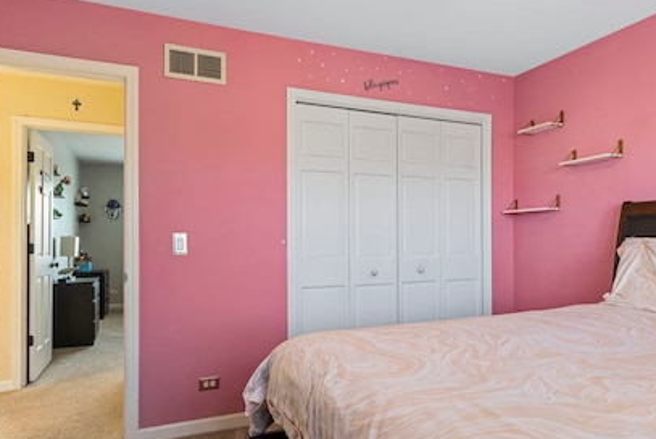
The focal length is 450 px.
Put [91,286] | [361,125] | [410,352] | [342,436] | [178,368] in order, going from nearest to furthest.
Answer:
[342,436]
[410,352]
[178,368]
[361,125]
[91,286]

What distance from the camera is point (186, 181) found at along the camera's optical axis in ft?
9.38

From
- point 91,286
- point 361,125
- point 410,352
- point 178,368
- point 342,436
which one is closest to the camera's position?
point 342,436

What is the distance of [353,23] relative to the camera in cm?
293

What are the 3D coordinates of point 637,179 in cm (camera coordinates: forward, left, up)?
(277, -193, 24)

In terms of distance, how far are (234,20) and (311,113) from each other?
73cm

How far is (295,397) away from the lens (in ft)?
4.84

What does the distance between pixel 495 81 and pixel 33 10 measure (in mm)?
3155

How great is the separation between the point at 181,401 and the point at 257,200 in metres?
1.34

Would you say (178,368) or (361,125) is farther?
(361,125)

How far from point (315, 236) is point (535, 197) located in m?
1.79

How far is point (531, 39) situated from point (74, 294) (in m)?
5.01

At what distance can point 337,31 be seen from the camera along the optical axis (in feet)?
10.0

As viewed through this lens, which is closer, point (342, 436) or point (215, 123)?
point (342, 436)

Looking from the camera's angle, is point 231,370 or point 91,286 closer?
point 231,370

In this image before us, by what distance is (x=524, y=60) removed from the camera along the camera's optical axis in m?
3.46

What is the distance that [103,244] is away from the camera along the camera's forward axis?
27.8 feet

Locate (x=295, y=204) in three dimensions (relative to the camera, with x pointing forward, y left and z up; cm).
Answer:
(312, 21, 9)

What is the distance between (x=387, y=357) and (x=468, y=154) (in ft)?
8.46

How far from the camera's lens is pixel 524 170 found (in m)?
3.66

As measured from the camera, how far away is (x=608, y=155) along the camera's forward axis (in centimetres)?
288

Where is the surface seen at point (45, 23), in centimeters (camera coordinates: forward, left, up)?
(266, 153, 105)

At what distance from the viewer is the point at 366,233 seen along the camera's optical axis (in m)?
3.31
